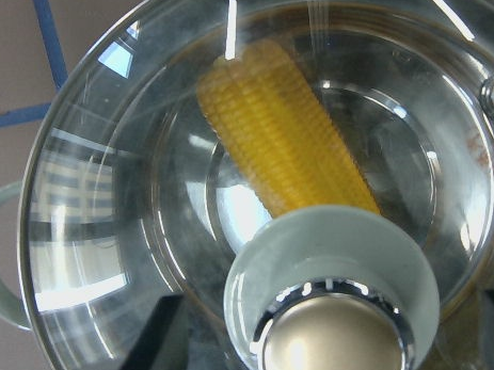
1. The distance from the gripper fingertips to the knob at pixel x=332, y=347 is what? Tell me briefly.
1.0 inches in a straight line.
